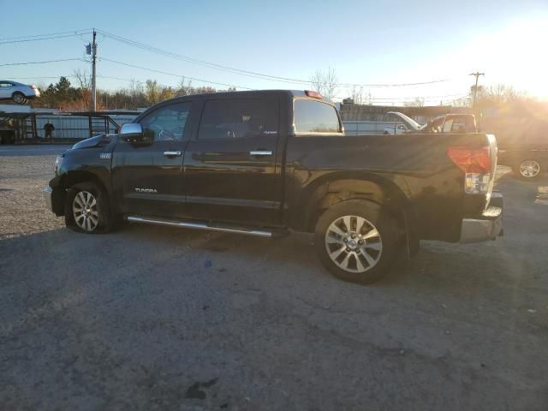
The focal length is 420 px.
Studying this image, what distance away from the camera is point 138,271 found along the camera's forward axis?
14.7 feet

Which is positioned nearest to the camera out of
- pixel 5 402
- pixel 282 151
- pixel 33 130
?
pixel 5 402

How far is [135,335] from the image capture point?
314 centimetres

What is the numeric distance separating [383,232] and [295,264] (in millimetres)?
1205

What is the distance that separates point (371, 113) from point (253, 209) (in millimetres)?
50486

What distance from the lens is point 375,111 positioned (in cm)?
5253

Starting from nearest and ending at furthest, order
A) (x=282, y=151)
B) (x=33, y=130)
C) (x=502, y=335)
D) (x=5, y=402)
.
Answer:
(x=5, y=402), (x=502, y=335), (x=282, y=151), (x=33, y=130)

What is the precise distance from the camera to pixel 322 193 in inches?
170

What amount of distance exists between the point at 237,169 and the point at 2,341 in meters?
2.67

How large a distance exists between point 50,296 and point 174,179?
6.41 feet

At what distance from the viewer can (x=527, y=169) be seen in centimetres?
1266

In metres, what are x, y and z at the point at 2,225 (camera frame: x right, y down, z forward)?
(-4.04, 0.30, 6.29)

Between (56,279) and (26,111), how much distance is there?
122 ft

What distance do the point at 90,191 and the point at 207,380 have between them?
408 centimetres

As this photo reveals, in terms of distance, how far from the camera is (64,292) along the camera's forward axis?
3889mm

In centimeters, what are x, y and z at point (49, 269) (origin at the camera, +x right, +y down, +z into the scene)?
(-239, 68, 450)

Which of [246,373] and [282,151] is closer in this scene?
[246,373]

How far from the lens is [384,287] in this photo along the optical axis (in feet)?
13.6

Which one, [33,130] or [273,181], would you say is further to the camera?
[33,130]

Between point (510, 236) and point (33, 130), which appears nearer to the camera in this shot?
point (510, 236)

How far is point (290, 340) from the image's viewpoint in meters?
3.09

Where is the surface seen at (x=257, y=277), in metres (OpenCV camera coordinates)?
(-0.17, 0.75, 4.37)

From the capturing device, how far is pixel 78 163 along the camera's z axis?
5.84 m
